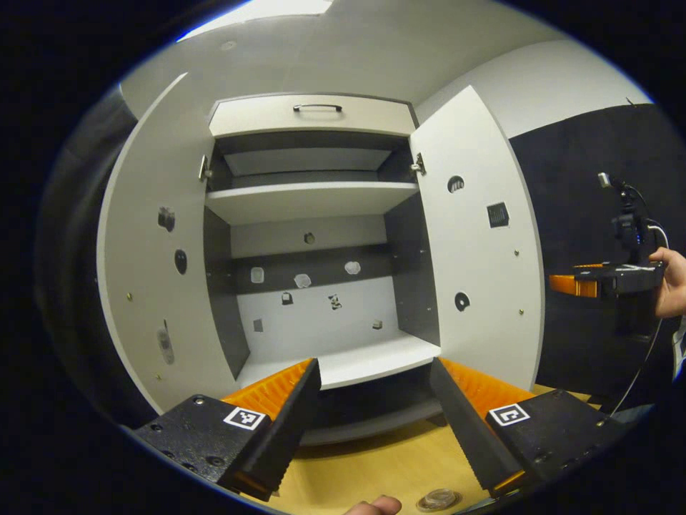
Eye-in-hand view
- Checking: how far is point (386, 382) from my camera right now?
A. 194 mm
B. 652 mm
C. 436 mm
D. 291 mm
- B. 652 mm
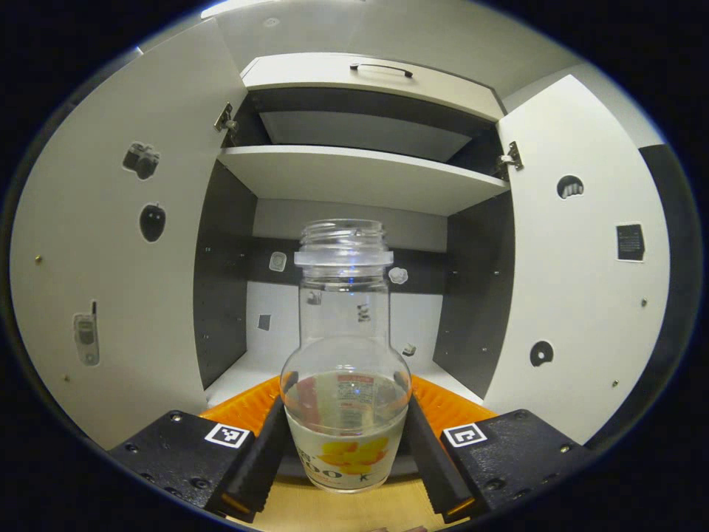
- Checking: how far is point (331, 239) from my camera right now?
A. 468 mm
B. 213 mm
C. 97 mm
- C. 97 mm
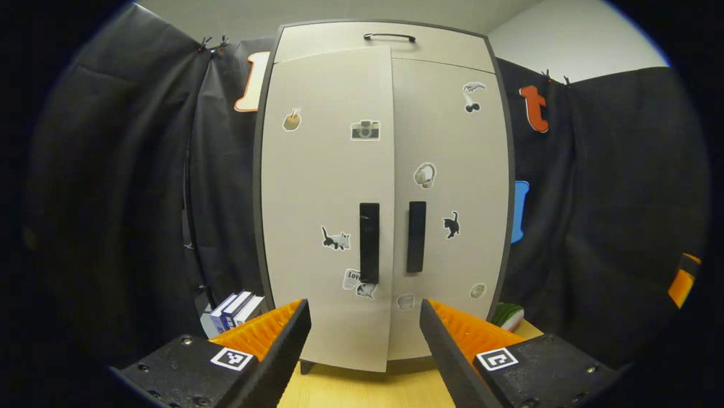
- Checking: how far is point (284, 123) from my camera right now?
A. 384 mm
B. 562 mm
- A. 384 mm
